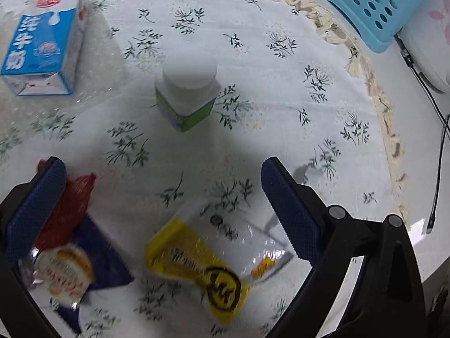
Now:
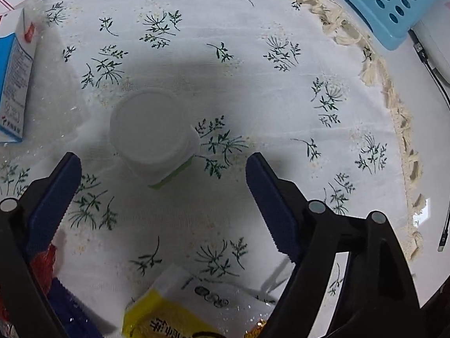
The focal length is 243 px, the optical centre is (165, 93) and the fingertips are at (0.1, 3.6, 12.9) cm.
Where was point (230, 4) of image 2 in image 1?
[243, 7]
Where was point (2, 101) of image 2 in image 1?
[65, 55]
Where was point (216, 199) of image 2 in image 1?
[228, 145]
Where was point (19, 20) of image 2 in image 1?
out of view
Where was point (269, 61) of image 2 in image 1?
[271, 50]
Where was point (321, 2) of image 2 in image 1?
[316, 10]
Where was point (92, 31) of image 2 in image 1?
[132, 17]
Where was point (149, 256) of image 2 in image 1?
[173, 189]
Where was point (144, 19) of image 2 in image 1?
[175, 12]
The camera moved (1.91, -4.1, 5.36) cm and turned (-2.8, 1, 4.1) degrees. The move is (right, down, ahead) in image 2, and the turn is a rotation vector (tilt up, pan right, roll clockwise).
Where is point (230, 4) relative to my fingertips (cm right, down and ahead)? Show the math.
In image 1: (243, 7)
Lens distortion: too large to triangulate
Depth by eye ≈ 22.7 cm
Right of the camera ≈ 6.5 cm
Down from the camera ≈ -9.0 cm
Offset = (right, down, depth) - fingertips = (6.5, -9.0, 22.7) - (0.1, 3.6, 12.9) = (6.4, -12.6, 9.8) cm
If I closed now, would that point be between the fingertips? no
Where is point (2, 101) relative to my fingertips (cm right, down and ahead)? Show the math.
In image 1: (65, 55)
Lens distortion: too large to triangulate
Depth by eye ≈ 13.9 cm
Right of the camera ≈ -11.2 cm
Down from the camera ≈ 0.5 cm
Offset = (right, down, depth) - fingertips = (-11.2, 0.5, 13.9) - (0.1, 3.6, 12.9) = (-11.3, -3.1, 1.0) cm
If I closed now, would that point be between the fingertips? no
